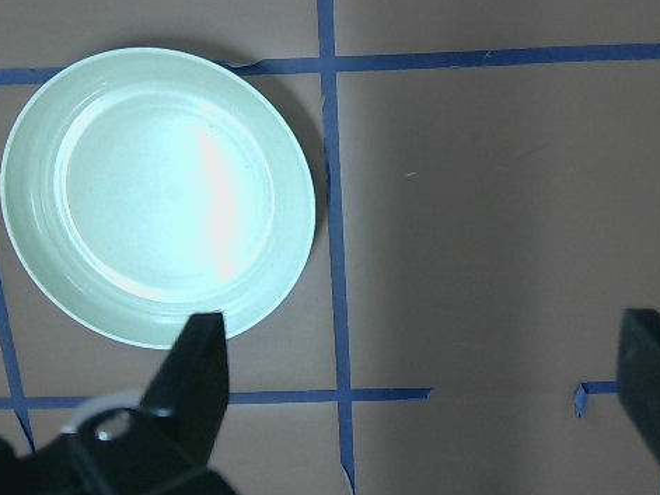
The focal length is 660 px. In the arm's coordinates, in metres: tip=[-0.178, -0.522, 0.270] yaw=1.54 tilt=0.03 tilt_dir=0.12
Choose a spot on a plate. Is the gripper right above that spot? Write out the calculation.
Plate: pixel (159, 202)
Going straight down, the gripper lands at: (399, 132)
Offset right in the image ≈ -0.158 m
Offset up in the image ≈ -0.043 m
Image right, in the arm's axes = (cos(yaw), sin(yaw)) = (cos(1.54), sin(1.54)) = (0.031, 1.000)
Image up, in the arm's axes = (-sin(yaw), cos(yaw)) = (-1.000, 0.031)
Move = offset right × image right + offset up × image up = -0.158 × (0.031, 1.000) + (-0.043) × (-1.000, 0.031) = (0.038, -0.159) m
Target = tip + move = (-0.178, -0.522) + (0.038, -0.159) = (-0.140, -0.681) m
Length of the move = √(0.038² + (-0.159)²) = 0.163 m
Lined up (within 0.02 m)? 0.163 ≥ 0.02, so no
